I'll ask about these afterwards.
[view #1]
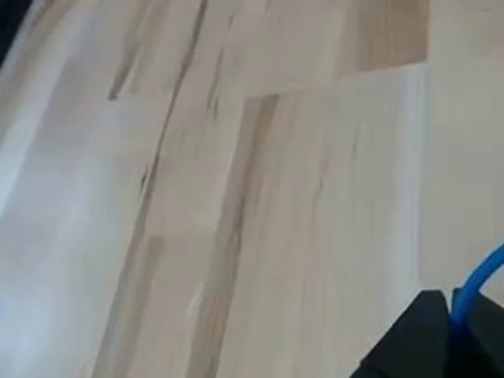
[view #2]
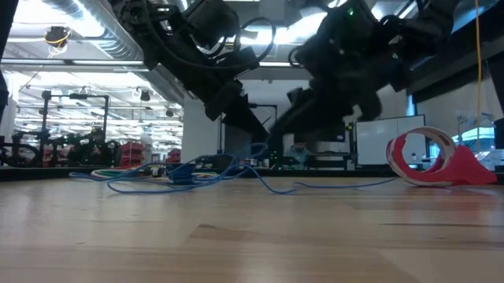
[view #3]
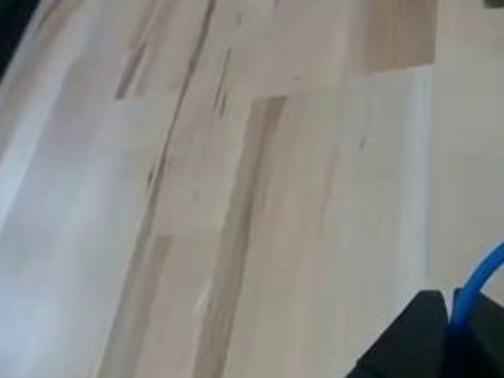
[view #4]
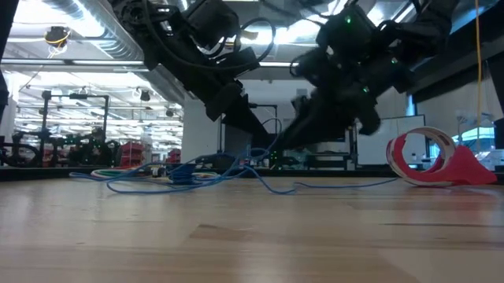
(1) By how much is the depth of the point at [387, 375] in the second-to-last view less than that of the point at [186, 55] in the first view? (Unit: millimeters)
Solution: 256 mm.
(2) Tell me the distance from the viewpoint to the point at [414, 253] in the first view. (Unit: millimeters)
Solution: Roughly 201 mm.
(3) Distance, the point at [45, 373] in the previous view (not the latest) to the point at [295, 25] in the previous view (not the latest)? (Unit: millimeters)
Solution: Roughly 193 mm.
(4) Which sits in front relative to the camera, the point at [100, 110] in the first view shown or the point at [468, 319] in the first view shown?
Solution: The point at [468, 319] in the first view shown.
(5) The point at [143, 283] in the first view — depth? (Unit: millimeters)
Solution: Roughly 257 mm.
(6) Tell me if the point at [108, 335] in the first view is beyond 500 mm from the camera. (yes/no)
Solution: No.
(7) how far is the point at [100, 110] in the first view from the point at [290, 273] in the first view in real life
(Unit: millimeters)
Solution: Roughly 162 mm.
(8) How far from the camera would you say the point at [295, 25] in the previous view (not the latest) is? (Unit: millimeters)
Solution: Roughly 297 mm.
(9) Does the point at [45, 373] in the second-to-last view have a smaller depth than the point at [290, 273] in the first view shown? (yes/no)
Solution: No.
